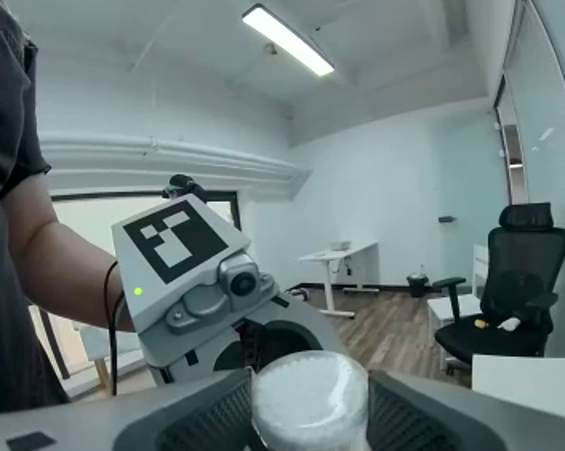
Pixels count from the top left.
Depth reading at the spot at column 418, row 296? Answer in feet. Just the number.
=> 9.1
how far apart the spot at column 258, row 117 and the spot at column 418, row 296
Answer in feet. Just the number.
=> 11.1
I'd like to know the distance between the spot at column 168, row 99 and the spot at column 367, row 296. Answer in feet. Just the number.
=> 11.3
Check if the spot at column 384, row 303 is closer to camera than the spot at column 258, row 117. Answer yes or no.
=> yes
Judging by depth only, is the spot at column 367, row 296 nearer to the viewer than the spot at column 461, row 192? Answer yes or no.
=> no
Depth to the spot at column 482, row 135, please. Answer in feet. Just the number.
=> 7.4
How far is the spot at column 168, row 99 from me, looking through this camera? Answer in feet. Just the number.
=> 8.2
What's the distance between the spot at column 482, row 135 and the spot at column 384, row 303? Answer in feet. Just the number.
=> 7.9
